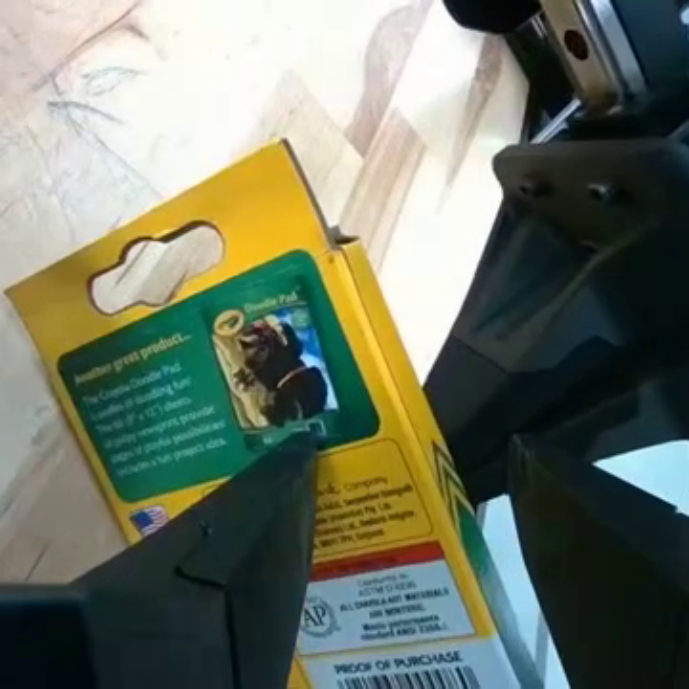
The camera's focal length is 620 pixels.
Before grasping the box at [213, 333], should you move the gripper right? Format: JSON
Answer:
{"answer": false}
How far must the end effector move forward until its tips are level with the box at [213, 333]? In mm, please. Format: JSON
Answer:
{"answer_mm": 10}
